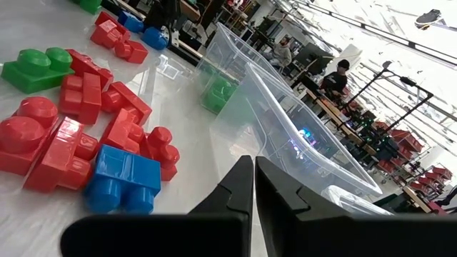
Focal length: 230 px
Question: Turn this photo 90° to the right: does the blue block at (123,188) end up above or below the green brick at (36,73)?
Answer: Below

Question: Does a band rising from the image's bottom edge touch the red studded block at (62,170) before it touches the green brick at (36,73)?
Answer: Yes

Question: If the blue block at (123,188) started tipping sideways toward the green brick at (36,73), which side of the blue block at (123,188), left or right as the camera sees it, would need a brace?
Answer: Left

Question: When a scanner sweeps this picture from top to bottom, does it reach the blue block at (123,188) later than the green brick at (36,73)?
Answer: Yes

